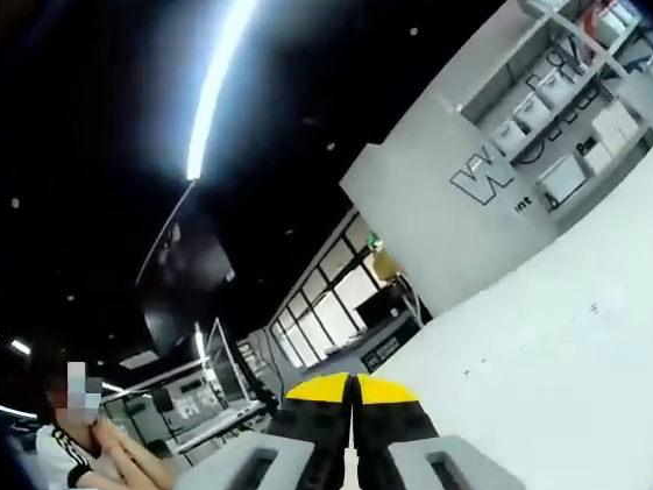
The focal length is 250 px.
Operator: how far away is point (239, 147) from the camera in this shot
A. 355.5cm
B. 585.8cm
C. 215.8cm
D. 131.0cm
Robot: C.
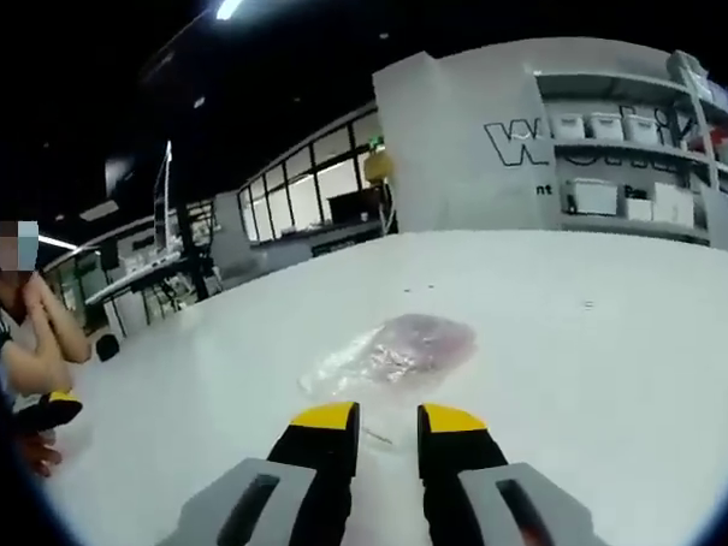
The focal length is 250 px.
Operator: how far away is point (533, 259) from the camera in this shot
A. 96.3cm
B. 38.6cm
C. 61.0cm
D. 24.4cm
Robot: B.
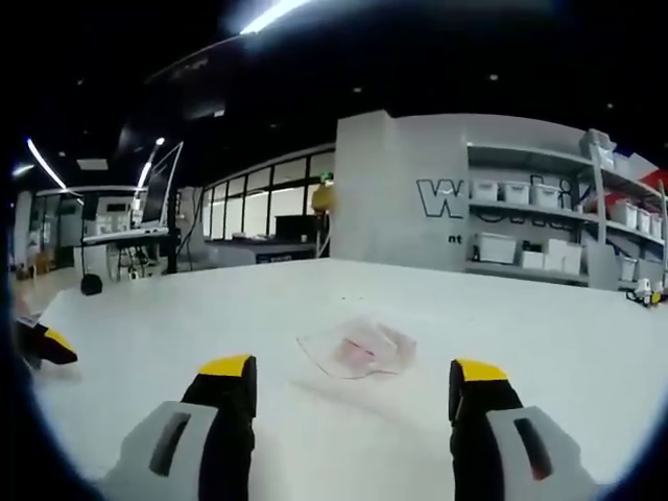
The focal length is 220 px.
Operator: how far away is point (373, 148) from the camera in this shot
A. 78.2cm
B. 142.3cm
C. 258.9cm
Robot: C.
